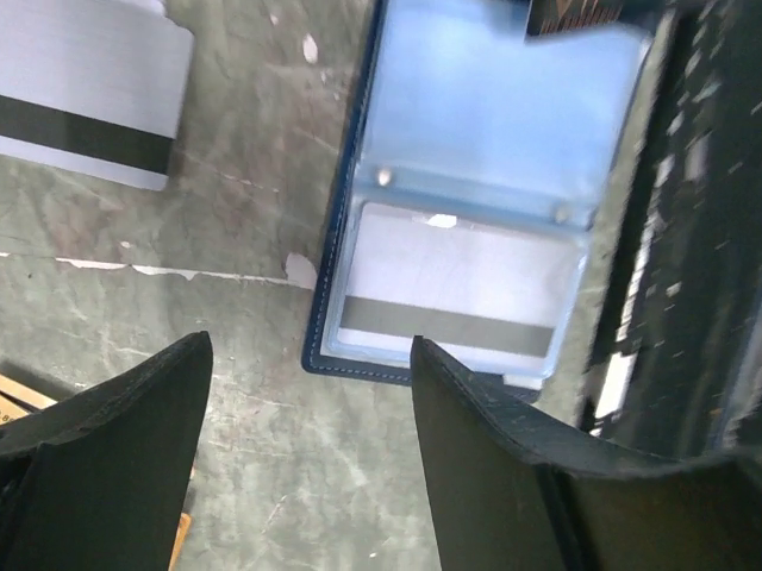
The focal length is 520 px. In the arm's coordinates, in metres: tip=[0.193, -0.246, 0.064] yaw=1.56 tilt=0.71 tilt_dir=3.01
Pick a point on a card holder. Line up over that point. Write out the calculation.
Card holder: at (488, 118)
Where the gripper would land: (301, 307)
Offset right in the image ≈ 0.066 m
Offset up in the image ≈ 0.073 m
Image right, in the arm's axes = (cos(yaw), sin(yaw)) = (cos(1.56), sin(1.56)) = (0.011, 1.000)
Image up, in the arm's axes = (-sin(yaw), cos(yaw)) = (-1.000, 0.011)
Move = offset right × image right + offset up × image up = 0.066 × (0.011, 1.000) + 0.073 × (-1.000, 0.011) = (-0.072, 0.067) m
Target = tip + move = (0.193, -0.246) + (-0.072, 0.067) = (0.121, -0.179) m
Distance to move = √((-0.072)² + 0.067²) = 0.098 m
Lined up already (within 0.02 m)? 0.098 ≥ 0.02, so no
